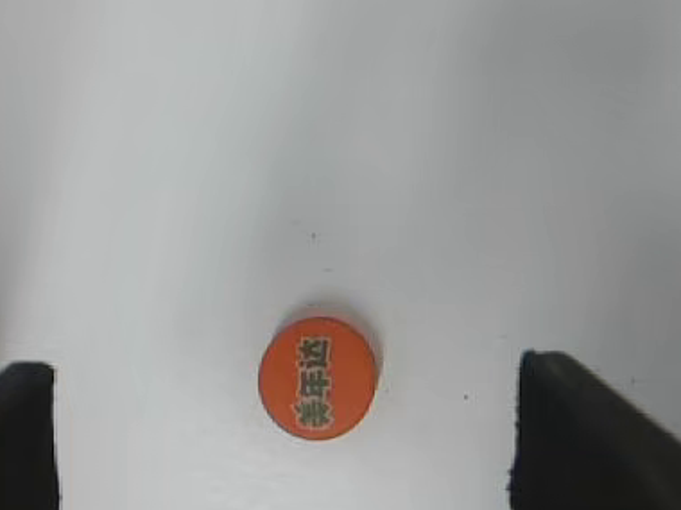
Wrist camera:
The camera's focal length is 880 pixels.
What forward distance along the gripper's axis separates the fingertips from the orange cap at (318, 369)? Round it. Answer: About 3 in.
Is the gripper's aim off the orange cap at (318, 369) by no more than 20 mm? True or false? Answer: False.
